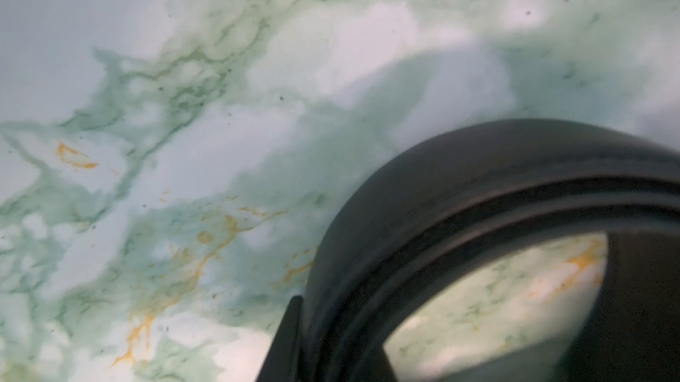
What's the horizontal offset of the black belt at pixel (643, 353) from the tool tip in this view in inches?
From here, 4.3 inches right.
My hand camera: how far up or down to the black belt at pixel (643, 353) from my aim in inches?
0.5 inches down in the wrist view.
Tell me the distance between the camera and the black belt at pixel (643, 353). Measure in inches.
3.8 inches.
